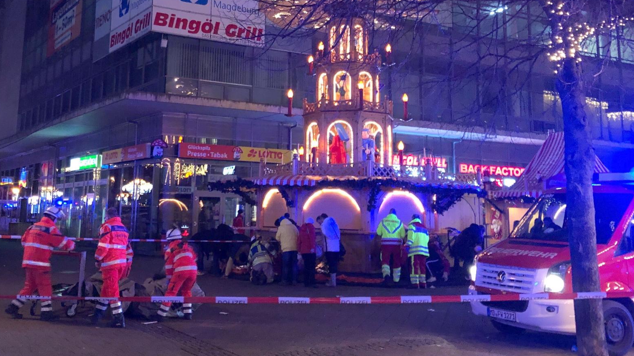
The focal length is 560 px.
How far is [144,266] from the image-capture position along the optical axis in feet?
62.3

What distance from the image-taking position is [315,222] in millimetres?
16983

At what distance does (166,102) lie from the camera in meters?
22.6

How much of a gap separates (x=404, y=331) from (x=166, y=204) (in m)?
17.2

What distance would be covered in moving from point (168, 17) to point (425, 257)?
15.1 meters

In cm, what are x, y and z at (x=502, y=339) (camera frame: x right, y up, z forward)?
(281, -246, 859)

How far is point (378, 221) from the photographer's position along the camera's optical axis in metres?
16.6

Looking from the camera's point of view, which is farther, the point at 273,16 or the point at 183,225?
the point at 183,225

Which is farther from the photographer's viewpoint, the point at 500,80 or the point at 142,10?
the point at 142,10

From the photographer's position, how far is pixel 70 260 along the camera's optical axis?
21.1m

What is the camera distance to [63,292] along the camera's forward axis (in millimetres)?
9470

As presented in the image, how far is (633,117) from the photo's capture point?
108ft

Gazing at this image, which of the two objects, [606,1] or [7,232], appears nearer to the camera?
[606,1]

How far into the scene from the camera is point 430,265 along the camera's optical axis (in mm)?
15540

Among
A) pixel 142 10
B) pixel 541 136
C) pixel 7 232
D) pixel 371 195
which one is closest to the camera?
pixel 371 195

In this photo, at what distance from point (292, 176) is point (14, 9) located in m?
36.7

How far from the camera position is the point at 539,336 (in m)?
8.88

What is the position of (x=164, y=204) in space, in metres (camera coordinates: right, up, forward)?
(-6.62, -1.17, 24.13)

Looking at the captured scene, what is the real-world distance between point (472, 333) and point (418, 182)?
25.3 feet

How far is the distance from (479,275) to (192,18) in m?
18.6

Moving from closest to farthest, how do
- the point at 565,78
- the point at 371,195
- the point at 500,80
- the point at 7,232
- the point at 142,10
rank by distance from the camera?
1. the point at 565,78
2. the point at 500,80
3. the point at 371,195
4. the point at 142,10
5. the point at 7,232

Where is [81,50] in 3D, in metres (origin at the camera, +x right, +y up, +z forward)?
(-12.56, 6.79, 29.57)

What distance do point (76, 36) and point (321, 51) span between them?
2258 centimetres
